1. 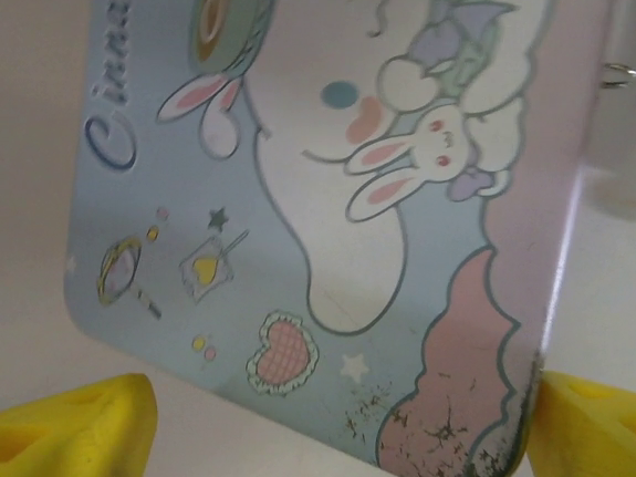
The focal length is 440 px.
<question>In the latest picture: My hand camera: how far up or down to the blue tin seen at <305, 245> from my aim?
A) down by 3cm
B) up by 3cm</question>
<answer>B)</answer>
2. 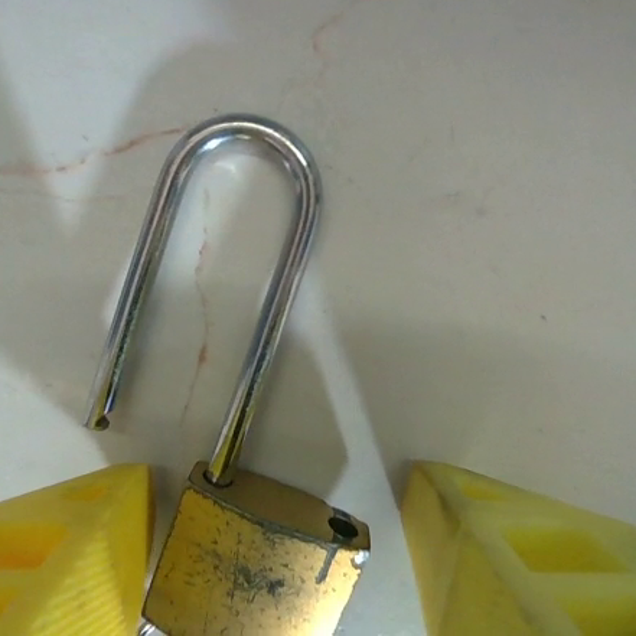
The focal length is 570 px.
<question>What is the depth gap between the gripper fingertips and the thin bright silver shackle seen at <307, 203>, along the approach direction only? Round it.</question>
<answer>1cm</answer>
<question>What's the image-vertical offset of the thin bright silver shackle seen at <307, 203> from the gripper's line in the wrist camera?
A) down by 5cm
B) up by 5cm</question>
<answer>B)</answer>
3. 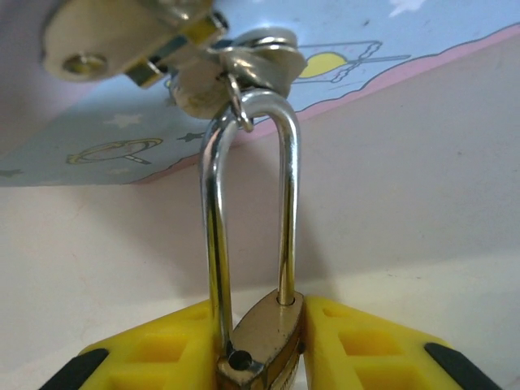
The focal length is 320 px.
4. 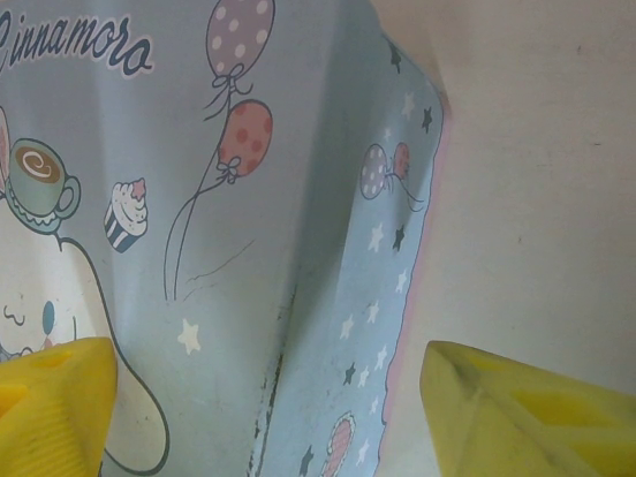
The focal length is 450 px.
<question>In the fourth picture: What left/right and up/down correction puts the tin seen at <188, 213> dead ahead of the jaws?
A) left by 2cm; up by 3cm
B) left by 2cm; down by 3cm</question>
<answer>A)</answer>
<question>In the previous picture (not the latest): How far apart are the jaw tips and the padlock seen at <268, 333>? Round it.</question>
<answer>2cm</answer>
